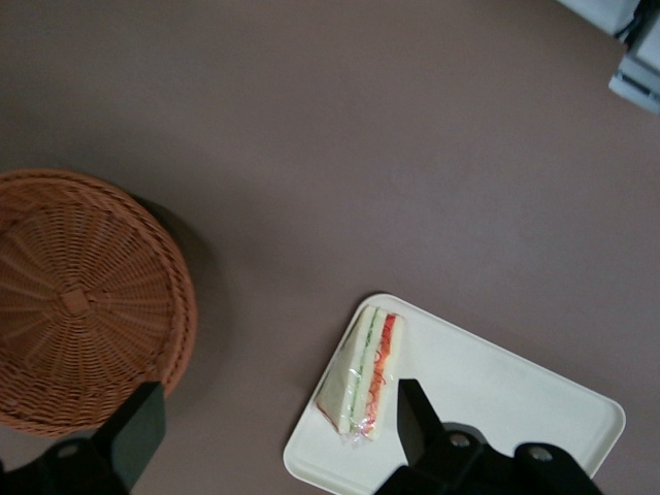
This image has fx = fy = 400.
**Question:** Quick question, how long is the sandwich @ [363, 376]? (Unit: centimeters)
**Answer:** My estimate is 14.5 centimeters.

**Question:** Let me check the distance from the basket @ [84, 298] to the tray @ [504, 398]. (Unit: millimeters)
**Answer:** approx 518 millimeters

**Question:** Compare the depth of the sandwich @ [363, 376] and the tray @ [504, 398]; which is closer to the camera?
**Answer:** the sandwich

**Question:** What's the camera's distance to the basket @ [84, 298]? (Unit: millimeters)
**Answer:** That's 453 millimeters.

